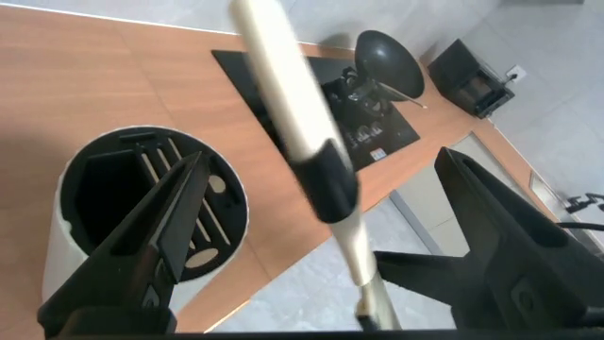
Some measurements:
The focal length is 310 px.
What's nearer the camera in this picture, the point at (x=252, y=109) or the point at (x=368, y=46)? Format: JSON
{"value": "point at (x=252, y=109)"}

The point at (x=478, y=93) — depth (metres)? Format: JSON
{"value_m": 1.618}

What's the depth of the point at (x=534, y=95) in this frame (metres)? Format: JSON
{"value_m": 1.593}

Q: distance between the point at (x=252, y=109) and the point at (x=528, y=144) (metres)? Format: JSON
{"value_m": 1.673}

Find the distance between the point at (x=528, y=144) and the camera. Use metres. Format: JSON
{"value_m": 1.650}

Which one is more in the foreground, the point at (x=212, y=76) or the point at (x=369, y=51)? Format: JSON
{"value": "point at (x=212, y=76)"}

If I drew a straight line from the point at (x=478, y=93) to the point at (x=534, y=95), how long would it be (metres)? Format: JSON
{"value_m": 0.292}

